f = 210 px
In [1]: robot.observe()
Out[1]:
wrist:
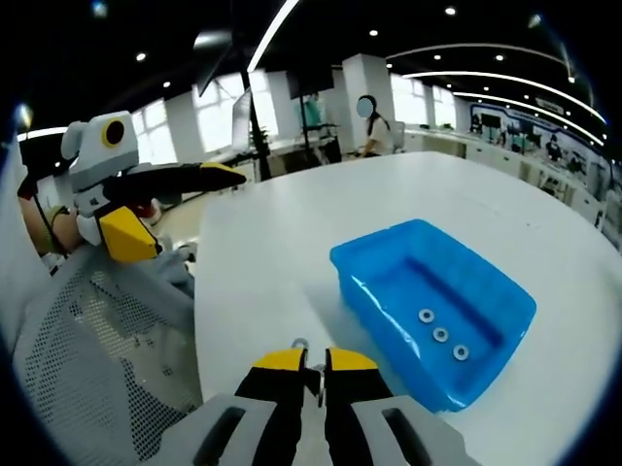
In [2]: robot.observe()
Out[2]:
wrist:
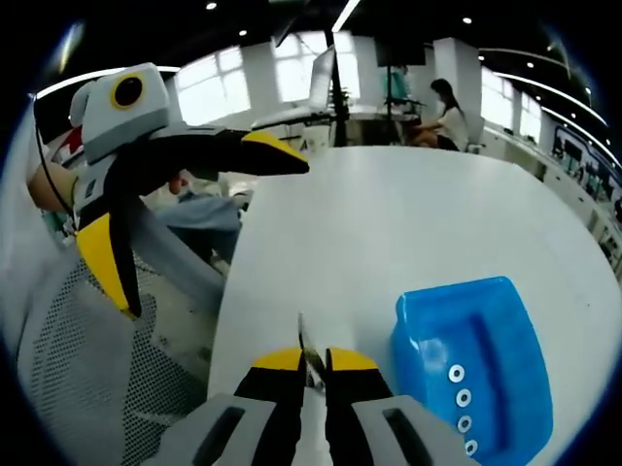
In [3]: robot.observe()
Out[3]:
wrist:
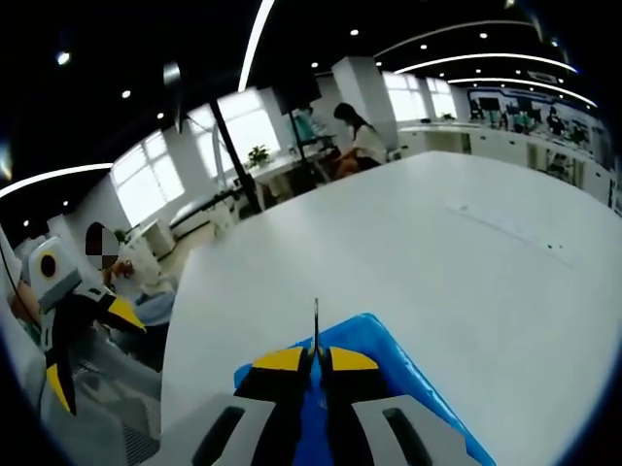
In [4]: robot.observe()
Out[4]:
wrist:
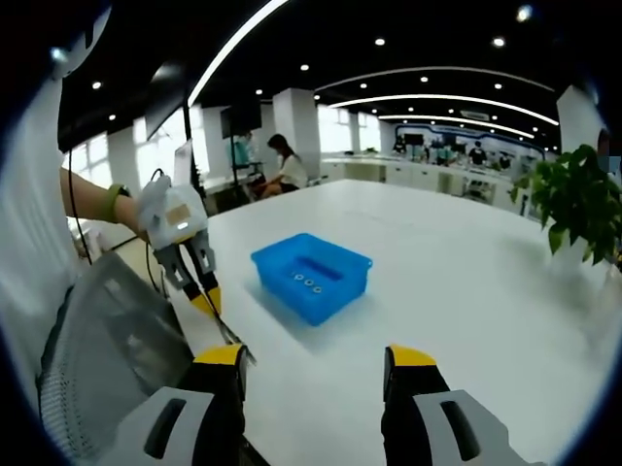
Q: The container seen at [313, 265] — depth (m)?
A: The scene depth at the container seen at [313, 265] is 0.4 m.
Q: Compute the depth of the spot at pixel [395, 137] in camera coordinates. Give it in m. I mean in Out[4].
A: The spot at pixel [395, 137] lies at roughly 5.4 m from the camera.
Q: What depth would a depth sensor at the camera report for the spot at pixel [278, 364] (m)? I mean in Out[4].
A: In camera coordinates, the spot at pixel [278, 364] has a depth of 0.2 m.
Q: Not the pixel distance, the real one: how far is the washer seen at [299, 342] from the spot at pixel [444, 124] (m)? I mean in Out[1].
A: The spot at pixel [444, 124] lies at a distance from the washer seen at [299, 342] of about 5.9 m.
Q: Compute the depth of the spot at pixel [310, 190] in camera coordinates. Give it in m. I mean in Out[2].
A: The spot at pixel [310, 190] sits 0.4 m from the camera.
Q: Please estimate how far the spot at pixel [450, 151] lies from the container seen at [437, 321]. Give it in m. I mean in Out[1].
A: The spot at pixel [450, 151] and the container seen at [437, 321] are 3.7 m apart.
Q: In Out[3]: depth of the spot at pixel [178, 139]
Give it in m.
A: The spot at pixel [178, 139] has a depth from the camera of 3.0 m.
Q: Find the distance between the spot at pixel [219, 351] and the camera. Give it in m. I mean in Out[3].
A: The spot at pixel [219, 351] sits 0.2 m from the camera.
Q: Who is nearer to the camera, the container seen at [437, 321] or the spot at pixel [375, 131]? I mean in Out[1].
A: From the camera's viewpoint, the closer of the container seen at [437, 321] and the spot at pixel [375, 131] is the container seen at [437, 321].
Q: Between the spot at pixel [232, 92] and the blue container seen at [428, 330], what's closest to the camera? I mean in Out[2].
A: The nearer to the camera, of the spot at pixel [232, 92] and the blue container seen at [428, 330], is the blue container seen at [428, 330].
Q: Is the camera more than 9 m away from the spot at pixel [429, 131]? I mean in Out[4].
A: No
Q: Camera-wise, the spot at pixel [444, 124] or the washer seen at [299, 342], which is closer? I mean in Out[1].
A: Of the spot at pixel [444, 124] and the washer seen at [299, 342], the shallower in depth is the washer seen at [299, 342].
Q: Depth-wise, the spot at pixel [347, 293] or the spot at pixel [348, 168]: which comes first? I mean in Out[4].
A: The spot at pixel [347, 293] and the spot at pixel [348, 168] differ in depth, and the closer of them is the spot at pixel [347, 293].
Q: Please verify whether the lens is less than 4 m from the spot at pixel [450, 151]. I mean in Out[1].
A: Yes
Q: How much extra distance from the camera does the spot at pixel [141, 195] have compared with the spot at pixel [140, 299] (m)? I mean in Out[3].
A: With the spot at pixel [140, 299] set to zero depth, the spot at pixel [141, 195] sits at 2.4 m.
